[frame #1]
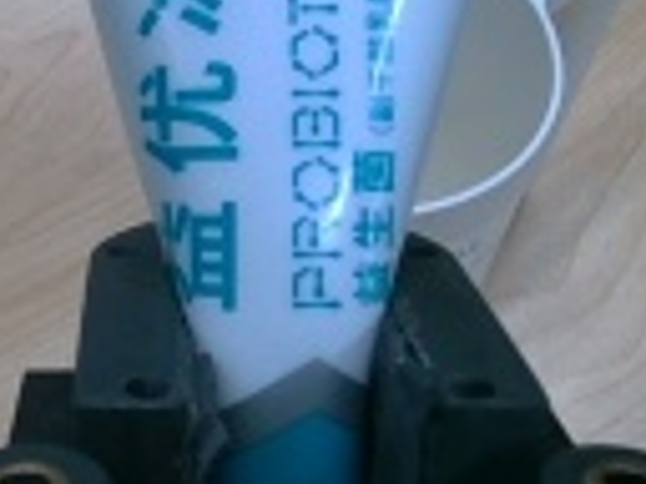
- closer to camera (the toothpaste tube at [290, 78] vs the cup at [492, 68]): The toothpaste tube
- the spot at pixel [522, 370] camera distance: 86 mm
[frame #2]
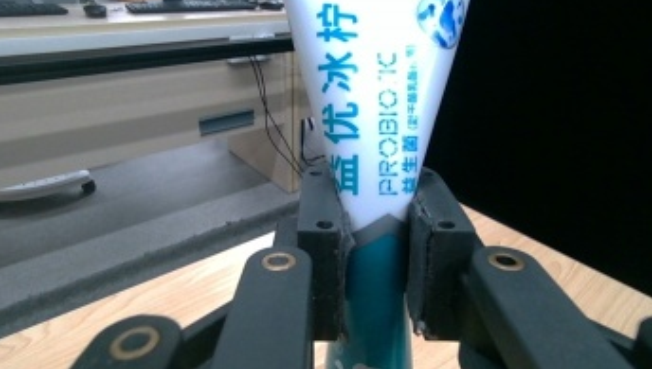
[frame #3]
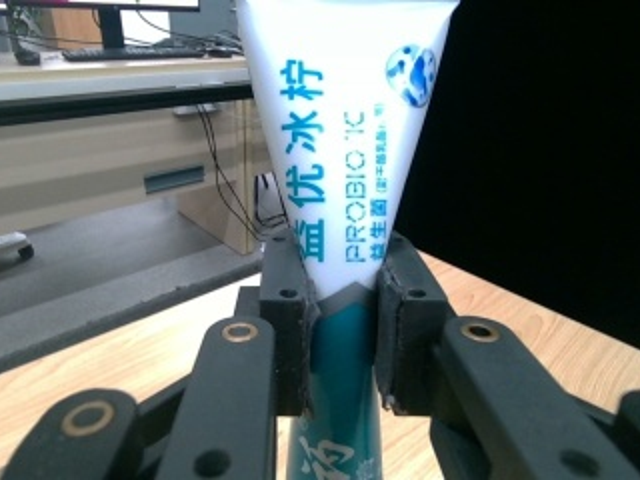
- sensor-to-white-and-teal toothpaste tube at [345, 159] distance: 83 mm
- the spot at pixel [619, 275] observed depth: 647 mm
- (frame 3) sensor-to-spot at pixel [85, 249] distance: 1669 mm
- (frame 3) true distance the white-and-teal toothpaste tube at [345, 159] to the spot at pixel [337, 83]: 14 mm
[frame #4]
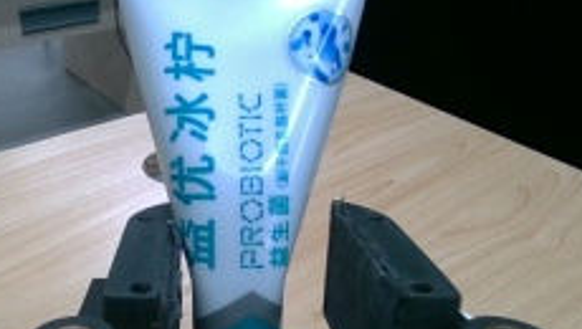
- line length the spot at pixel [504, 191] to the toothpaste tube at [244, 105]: 362 mm
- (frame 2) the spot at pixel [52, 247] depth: 1383 mm
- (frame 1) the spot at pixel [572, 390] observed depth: 285 mm
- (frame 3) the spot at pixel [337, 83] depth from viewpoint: 79 mm
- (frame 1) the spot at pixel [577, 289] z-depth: 303 mm
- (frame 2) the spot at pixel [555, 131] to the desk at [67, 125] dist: 1206 mm
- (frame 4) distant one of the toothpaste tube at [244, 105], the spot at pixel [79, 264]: The spot at pixel [79, 264]
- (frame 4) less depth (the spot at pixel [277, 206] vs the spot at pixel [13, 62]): The spot at pixel [277, 206]
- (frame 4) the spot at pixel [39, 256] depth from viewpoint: 276 mm
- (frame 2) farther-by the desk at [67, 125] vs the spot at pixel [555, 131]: 615 mm
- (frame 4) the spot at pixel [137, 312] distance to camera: 70 mm
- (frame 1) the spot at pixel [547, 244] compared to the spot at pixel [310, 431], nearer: The spot at pixel [310, 431]
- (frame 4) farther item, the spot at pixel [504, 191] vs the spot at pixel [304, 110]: The spot at pixel [504, 191]
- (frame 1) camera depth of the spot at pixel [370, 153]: 88 mm
